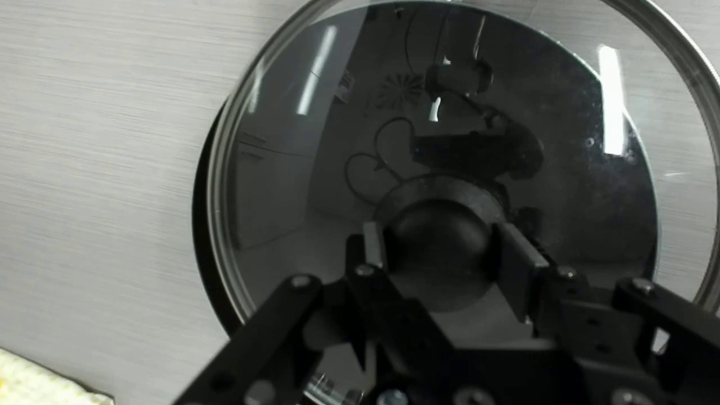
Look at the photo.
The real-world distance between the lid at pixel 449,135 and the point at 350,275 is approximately 3.8in.
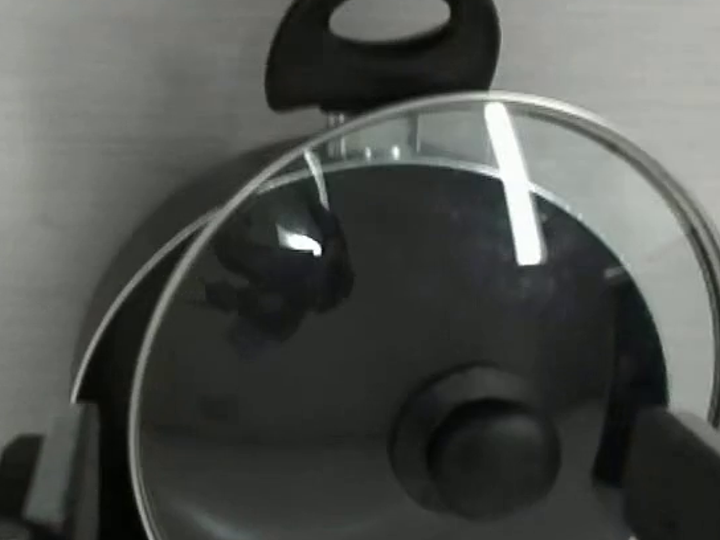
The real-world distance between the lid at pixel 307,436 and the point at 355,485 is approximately 1.1in.
